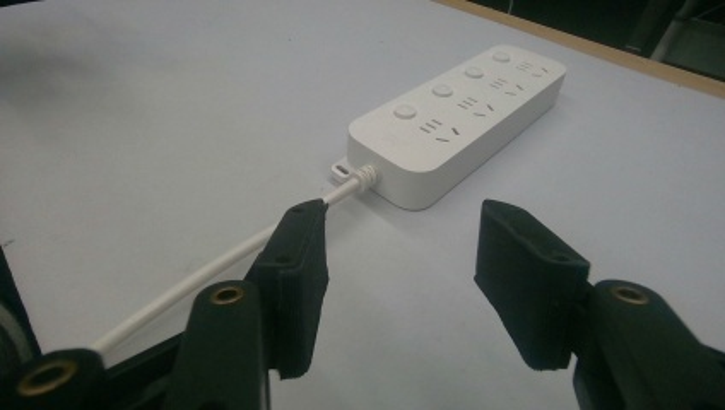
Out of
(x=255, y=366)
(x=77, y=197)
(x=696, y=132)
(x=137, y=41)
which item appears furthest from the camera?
(x=137, y=41)

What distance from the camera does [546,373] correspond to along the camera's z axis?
0.162 meters

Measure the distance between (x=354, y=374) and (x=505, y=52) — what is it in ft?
0.940

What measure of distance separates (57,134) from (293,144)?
17.2 centimetres

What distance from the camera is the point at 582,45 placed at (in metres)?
0.457

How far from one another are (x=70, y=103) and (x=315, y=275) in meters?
0.326

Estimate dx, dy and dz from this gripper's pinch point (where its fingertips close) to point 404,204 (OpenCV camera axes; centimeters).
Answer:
(1.6, -0.7, 11.0)

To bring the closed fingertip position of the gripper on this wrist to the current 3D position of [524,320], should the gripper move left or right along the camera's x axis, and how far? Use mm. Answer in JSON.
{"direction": "right", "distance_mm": 26}

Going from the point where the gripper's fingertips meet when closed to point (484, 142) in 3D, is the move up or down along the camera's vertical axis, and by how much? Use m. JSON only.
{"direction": "up", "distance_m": 0.047}

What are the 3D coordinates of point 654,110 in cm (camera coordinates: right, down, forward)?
(25.5, -8.3, 32.2)

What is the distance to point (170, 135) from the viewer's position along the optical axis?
273 millimetres

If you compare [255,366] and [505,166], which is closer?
[255,366]

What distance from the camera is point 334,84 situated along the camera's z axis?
33.6 centimetres

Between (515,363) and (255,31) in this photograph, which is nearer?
(515,363)

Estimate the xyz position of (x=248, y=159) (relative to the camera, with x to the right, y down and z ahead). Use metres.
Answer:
(-0.078, -0.031, 0.256)

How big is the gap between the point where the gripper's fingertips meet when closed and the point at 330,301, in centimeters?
8.4

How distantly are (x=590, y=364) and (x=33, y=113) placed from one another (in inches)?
15.03

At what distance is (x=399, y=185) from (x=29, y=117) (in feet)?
0.948

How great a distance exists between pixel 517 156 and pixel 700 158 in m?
0.142

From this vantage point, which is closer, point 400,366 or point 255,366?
point 255,366

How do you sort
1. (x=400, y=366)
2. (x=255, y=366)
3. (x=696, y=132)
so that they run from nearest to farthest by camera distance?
(x=255, y=366) → (x=400, y=366) → (x=696, y=132)

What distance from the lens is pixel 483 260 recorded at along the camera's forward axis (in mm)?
95

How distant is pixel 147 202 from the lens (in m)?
0.224

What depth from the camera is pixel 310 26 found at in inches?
16.98

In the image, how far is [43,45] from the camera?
1.219ft

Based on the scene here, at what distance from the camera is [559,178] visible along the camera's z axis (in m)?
0.254

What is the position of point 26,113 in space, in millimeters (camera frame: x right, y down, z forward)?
(-260, -71, 286)
